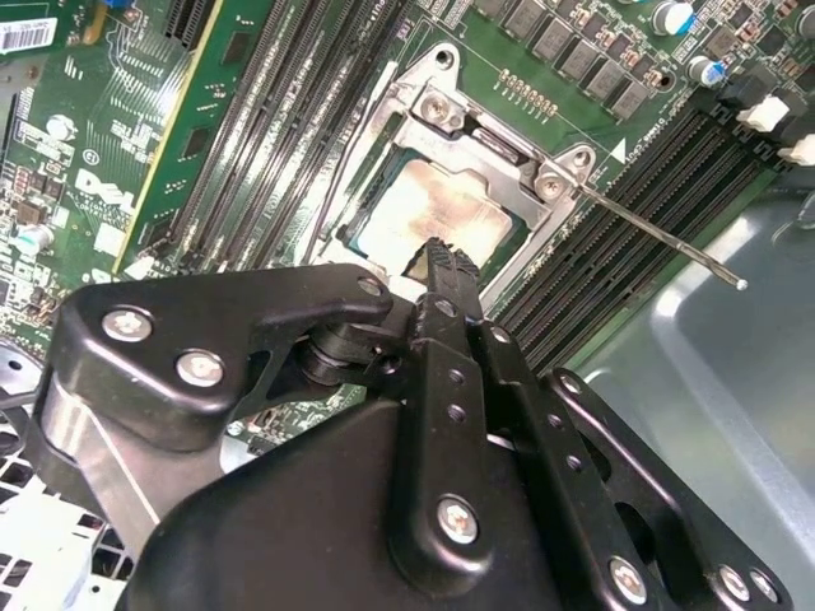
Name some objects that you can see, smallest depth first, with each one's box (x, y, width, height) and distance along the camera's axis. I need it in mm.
- white plastic connector: [737, 95, 53, 37], 143 mm
- black memory slot: [192, 0, 139, 252], 145 mm
- silver cylindrical capacitor: [688, 56, 38, 32], 146 mm
- black memory slot: [224, 0, 145, 263], 147 mm
- black memory slot: [252, 0, 159, 267], 149 mm
- white plastic connector: [779, 134, 36, 33], 150 mm
- green motherboard: [0, 0, 815, 367], 164 mm
- black memory slot: [499, 104, 265, 272], 168 mm
- silver cylindrical capacitor: [11, 225, 44, 31], 174 mm

